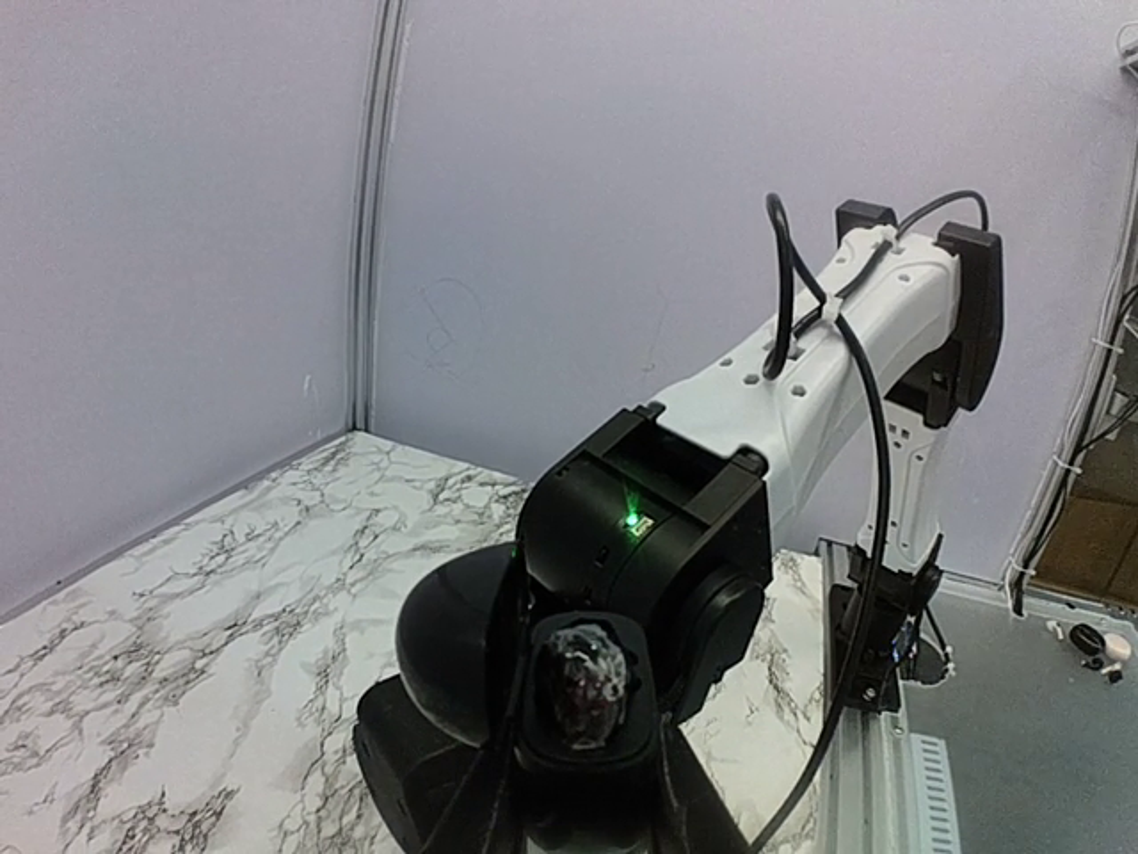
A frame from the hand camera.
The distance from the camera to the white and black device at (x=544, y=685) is 8 centimetres.
